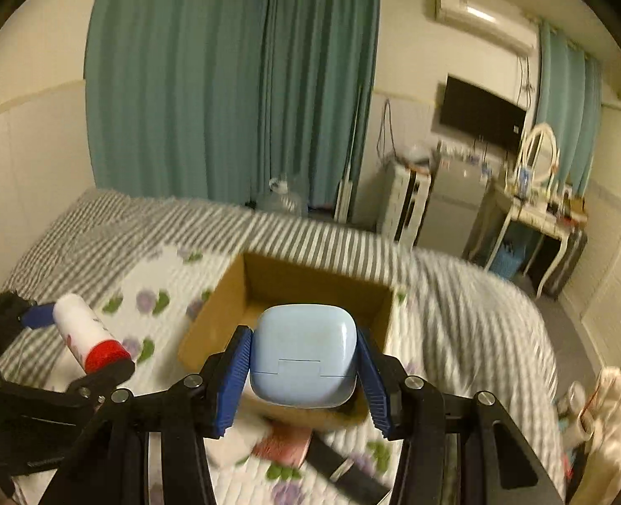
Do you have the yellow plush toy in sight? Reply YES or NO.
NO
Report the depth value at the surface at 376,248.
56.3 cm
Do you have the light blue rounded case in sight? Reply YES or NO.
YES
